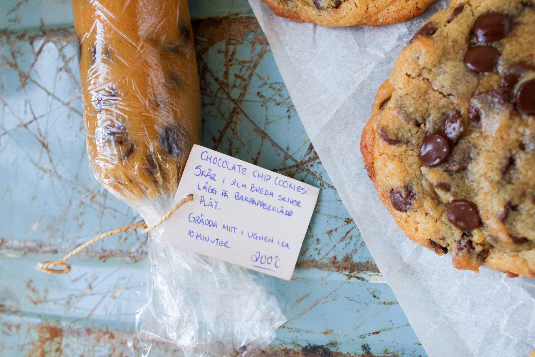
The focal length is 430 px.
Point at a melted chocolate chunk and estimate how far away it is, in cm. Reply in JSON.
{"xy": [491, 27], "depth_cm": 16.1}
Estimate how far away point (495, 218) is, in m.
0.164
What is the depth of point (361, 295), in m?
0.222
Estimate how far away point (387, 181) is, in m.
0.183
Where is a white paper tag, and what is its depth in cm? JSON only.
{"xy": [241, 213], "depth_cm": 21.9}
